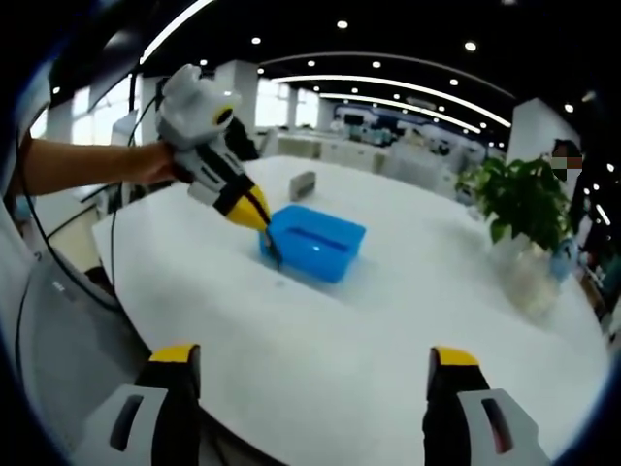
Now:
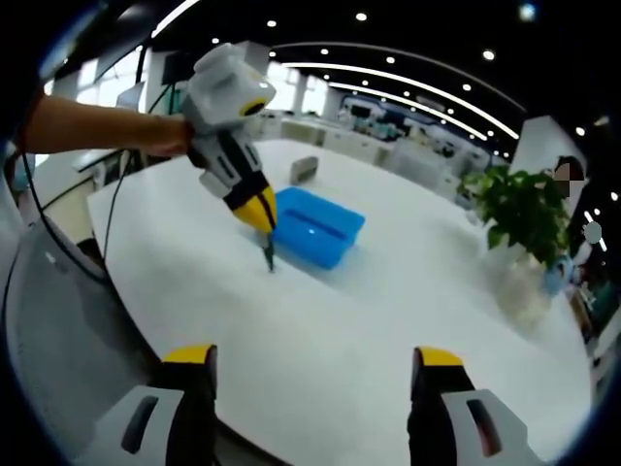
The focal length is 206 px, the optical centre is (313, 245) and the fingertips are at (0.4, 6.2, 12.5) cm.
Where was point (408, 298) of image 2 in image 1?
[415, 302]
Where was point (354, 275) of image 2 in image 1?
[360, 285]
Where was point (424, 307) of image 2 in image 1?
[432, 309]
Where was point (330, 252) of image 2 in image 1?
[334, 266]
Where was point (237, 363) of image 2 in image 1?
[246, 377]
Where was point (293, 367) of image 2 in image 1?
[303, 379]
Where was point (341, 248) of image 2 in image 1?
[344, 260]
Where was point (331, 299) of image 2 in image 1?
[337, 311]
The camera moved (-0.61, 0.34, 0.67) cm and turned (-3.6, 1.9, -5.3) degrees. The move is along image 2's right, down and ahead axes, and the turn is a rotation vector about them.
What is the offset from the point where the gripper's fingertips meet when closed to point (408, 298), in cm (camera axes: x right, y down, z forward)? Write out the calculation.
Same point in image 1: (415, 302)
Lens distortion: too large to triangulate
Depth by eye ≈ 29.6 cm
Right of the camera ≈ 15.1 cm
Down from the camera ≈ 8.4 cm
From the fingertips = (right, down, depth) - fingertips = (15.1, 8.4, 29.6) - (0.4, 6.2, 12.5) = (14.7, 2.2, 17.1) cm
Is that point where the fingertips would close? no
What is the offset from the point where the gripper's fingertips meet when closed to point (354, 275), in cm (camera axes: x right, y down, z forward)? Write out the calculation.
Same point in image 1: (360, 285)
Lens distortion: small
With the camera's turn undone = (360, 285) rotated by (3.6, -1.9, 5.3) degrees = (349, 275)
Disparity in x = 349 - 354 = -5 px, too small to triangulate
Depth by eye ≈ 31.7 cm
Right of the camera ≈ 6.5 cm
Down from the camera ≈ 4.6 cm
From the fingertips = (right, down, depth) - fingertips = (6.5, 4.6, 31.7) - (0.4, 6.2, 12.5) = (6.1, -1.6, 19.2) cm
Is that point where the fingertips would close? no
